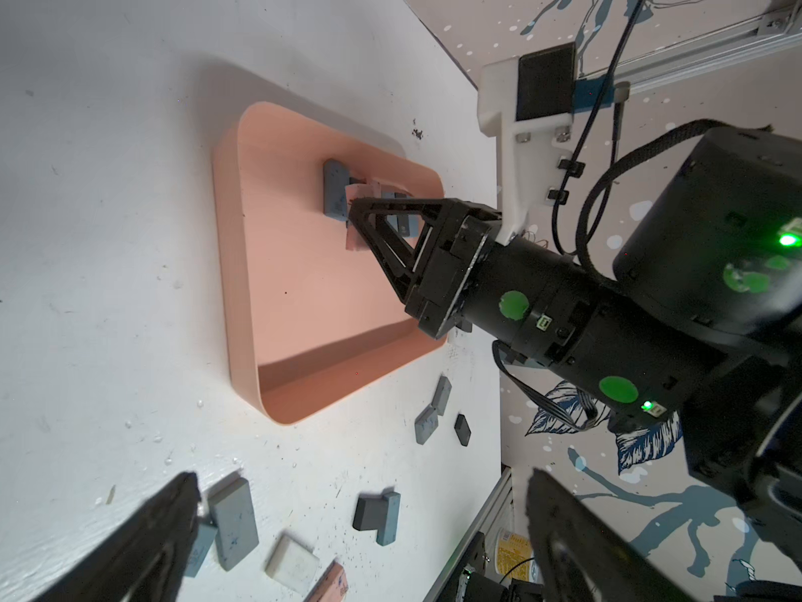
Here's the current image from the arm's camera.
Give me a length estimate for the blue-stained grey eraser at (230, 502). Round it. Write numbers in words.

Five centimetres

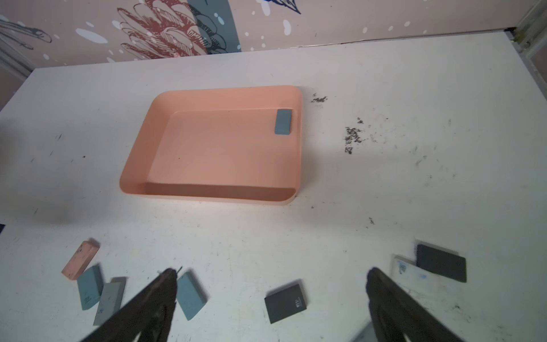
Give me a length estimate for the black eraser at (285, 303). Round it. Write numbers in words.

Four centimetres

